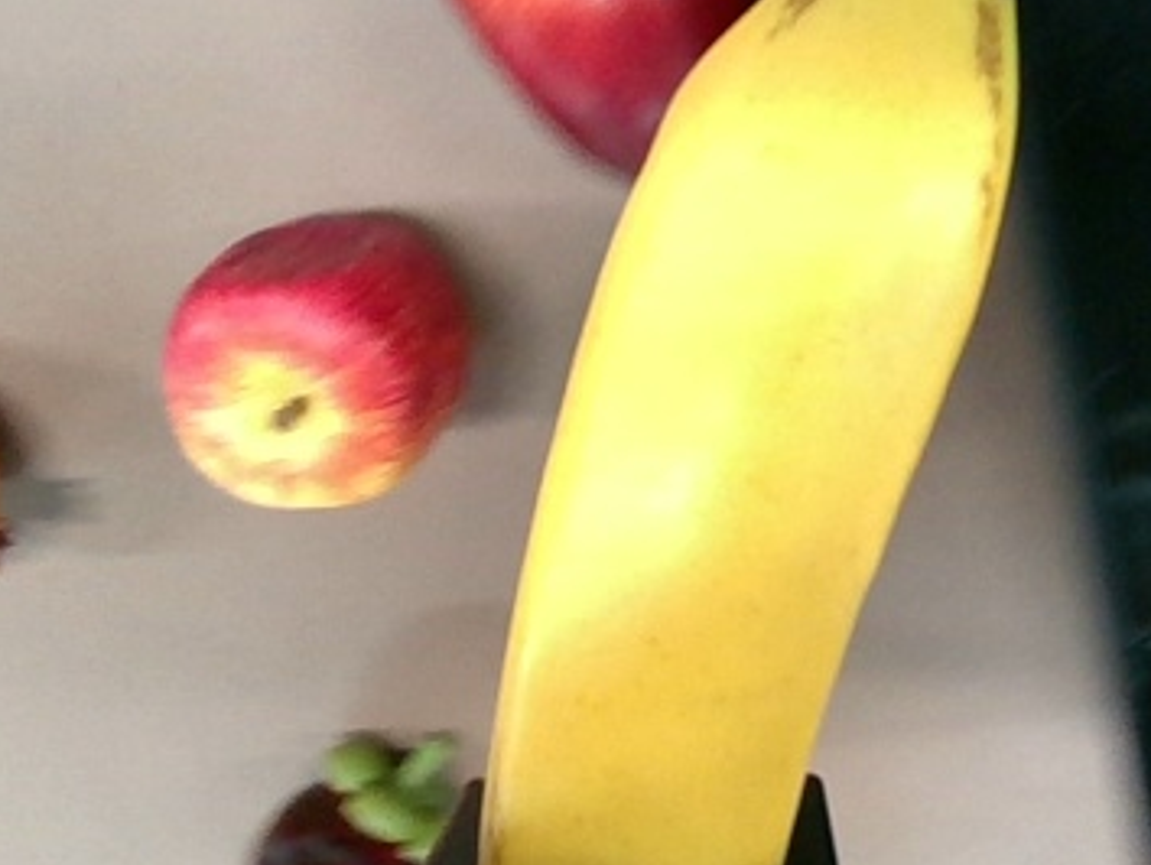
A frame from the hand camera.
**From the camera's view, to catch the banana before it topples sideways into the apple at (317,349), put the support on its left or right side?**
left

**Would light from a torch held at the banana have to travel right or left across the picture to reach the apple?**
left

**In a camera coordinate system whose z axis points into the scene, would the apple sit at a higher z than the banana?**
yes

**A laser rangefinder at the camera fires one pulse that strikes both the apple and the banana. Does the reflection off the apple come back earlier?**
no

